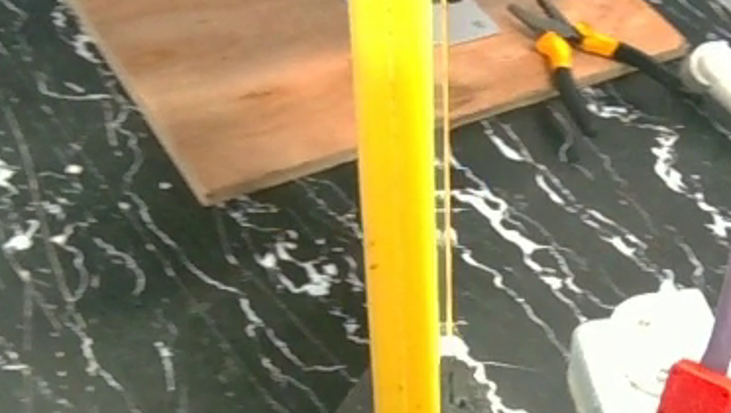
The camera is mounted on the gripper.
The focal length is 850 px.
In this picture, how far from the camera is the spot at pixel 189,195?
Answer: 485 mm
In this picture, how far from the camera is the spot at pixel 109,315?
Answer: 424 mm
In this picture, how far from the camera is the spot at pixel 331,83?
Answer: 557 mm
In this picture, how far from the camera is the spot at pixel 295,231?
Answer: 487 mm
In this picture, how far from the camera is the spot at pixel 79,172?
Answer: 478 mm
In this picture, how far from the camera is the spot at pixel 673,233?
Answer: 561 mm
